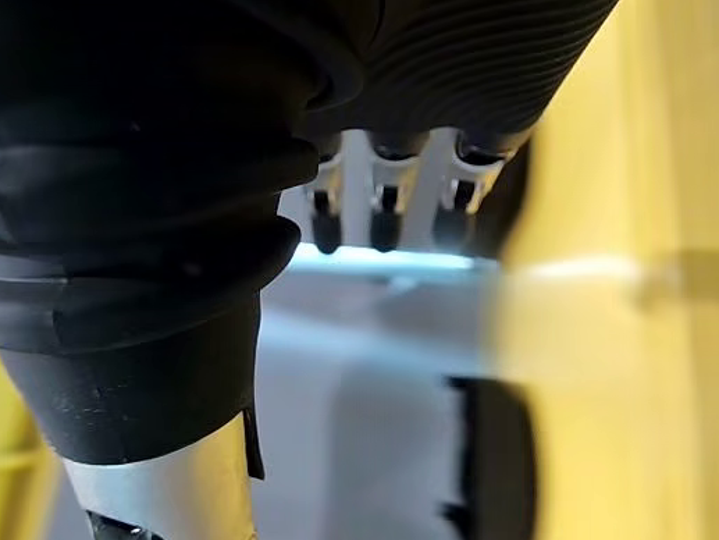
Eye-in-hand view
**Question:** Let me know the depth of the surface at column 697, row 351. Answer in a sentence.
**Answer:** The camera is 17.3 cm from the surface at column 697, row 351.

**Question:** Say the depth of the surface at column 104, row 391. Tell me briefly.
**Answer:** Around 6.1 cm.

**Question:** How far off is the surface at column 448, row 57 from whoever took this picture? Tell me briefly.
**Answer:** Looks like 8.3 cm.

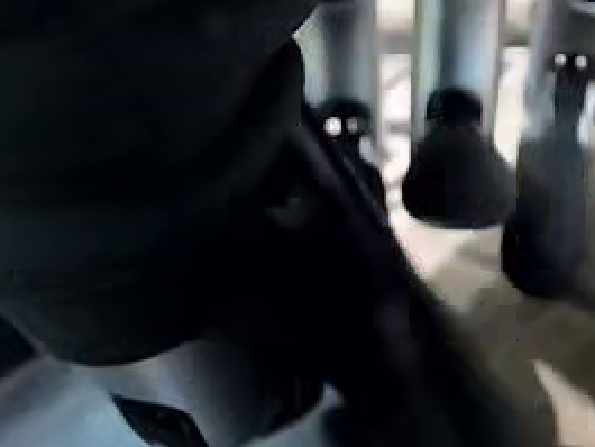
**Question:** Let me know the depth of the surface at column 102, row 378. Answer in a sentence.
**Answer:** The camera is 9.7 cm from the surface at column 102, row 378.

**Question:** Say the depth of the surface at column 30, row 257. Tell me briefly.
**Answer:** Around 7.1 cm.

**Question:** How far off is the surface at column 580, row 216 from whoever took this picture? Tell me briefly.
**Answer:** Looks like 12.5 cm.

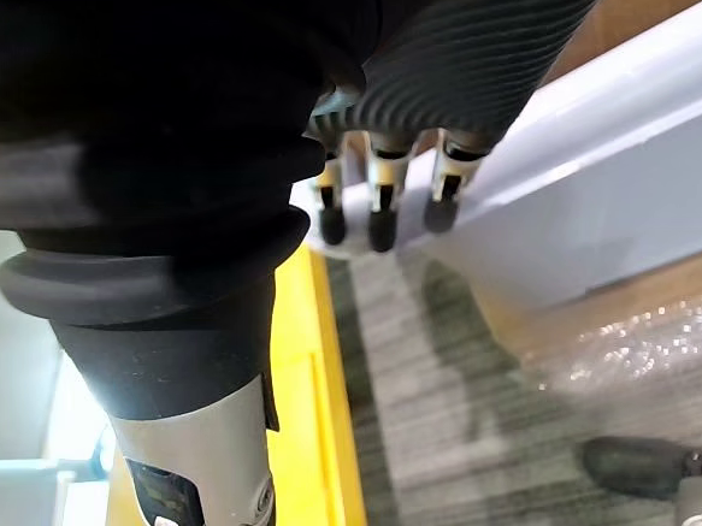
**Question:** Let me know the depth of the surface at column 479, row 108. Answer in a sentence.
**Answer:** The camera is 10.2 cm from the surface at column 479, row 108.

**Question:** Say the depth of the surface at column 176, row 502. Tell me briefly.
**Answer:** Around 7.6 cm.

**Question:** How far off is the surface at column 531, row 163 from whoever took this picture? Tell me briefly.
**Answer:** Looks like 17.0 cm.

